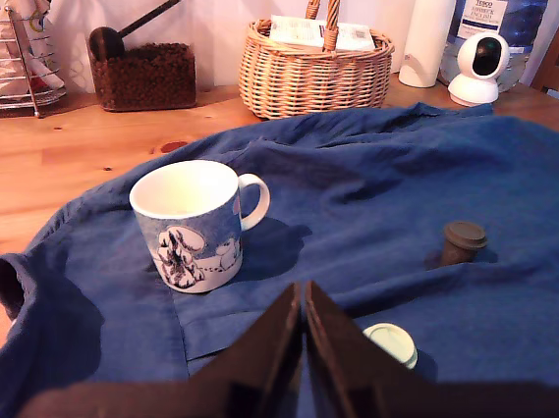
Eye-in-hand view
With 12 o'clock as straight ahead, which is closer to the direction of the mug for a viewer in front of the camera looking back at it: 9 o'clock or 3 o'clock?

3 o'clock

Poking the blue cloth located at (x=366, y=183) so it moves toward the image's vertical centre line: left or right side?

Right

